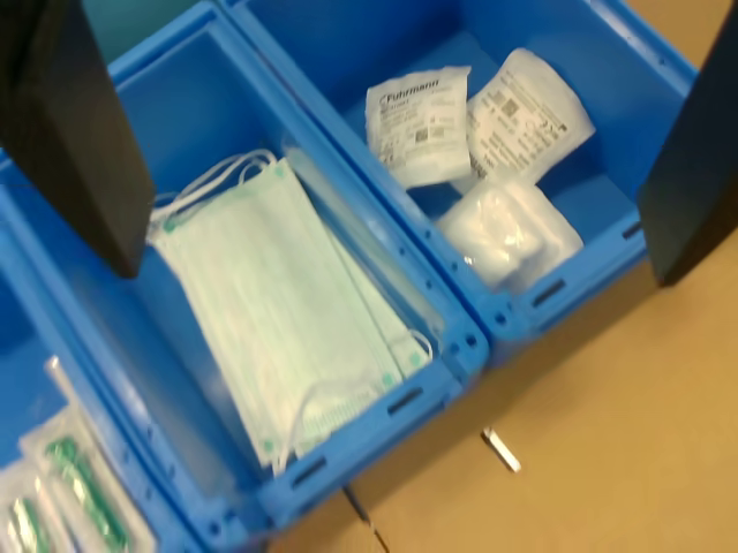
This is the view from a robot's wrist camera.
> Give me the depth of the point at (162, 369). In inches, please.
15.2 inches
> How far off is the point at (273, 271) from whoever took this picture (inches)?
17.1 inches
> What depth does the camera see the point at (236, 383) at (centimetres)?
41.1 centimetres
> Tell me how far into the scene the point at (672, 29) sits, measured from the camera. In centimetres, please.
50.2 centimetres
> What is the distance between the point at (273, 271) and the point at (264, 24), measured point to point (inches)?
5.7 inches
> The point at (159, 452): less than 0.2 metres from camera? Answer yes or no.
no
